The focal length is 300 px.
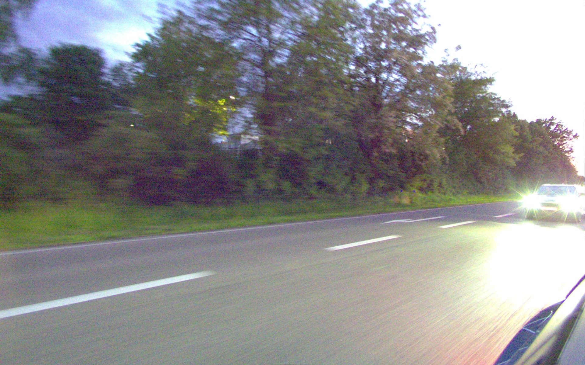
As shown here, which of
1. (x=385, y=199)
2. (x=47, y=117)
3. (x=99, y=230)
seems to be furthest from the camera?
(x=47, y=117)

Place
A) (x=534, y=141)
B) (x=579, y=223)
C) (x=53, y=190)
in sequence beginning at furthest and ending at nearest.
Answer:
(x=534, y=141) > (x=579, y=223) > (x=53, y=190)

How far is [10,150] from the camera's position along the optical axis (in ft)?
31.6

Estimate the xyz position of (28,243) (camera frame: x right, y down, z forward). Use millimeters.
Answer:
(-5655, 1359, 6579)

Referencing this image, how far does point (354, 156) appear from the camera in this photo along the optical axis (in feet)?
72.5

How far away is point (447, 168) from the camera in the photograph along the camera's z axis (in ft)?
96.6

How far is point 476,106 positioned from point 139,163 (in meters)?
34.5

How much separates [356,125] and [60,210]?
18.4m

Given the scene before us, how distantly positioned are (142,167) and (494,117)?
114ft

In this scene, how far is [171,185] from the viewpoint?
11956 millimetres

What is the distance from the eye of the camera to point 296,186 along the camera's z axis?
17.6 m

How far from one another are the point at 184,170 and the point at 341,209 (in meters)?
8.01

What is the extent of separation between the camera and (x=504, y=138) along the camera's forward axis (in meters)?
32.8

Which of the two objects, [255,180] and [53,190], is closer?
[53,190]

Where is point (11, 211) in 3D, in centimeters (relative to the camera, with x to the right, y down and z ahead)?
(-792, 90, 865)

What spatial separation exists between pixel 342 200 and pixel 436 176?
487 inches

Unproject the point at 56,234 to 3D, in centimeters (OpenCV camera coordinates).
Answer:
(-630, 144, 820)

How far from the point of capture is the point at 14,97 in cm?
2007

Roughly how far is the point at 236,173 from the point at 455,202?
1847 cm

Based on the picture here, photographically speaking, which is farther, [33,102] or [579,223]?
[33,102]

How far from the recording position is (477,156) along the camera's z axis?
34496 millimetres

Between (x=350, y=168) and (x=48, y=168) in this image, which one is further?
(x=350, y=168)

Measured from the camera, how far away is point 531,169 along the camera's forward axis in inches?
2017
